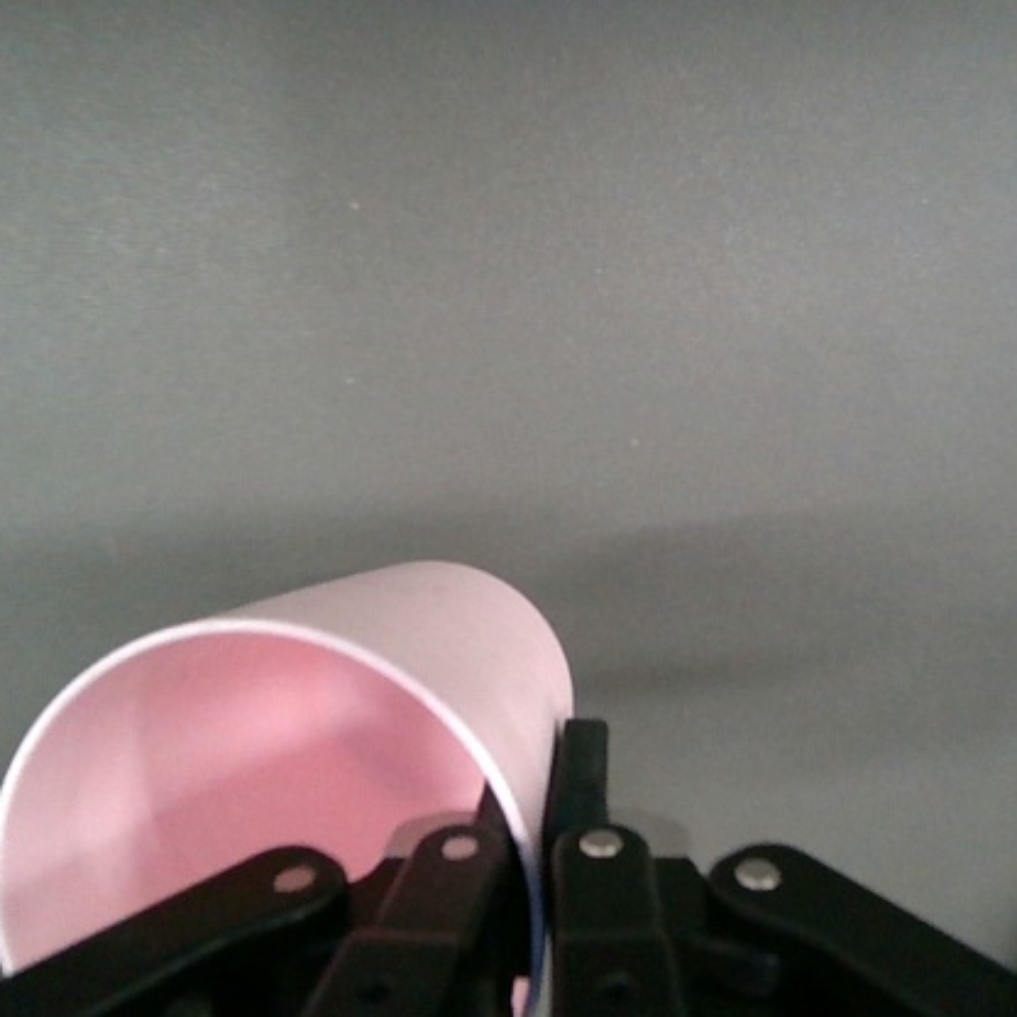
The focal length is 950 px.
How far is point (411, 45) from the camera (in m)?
0.245
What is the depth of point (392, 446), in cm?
25.9
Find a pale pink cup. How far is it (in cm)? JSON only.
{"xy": [331, 715], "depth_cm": 19.5}
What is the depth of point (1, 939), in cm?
12.3
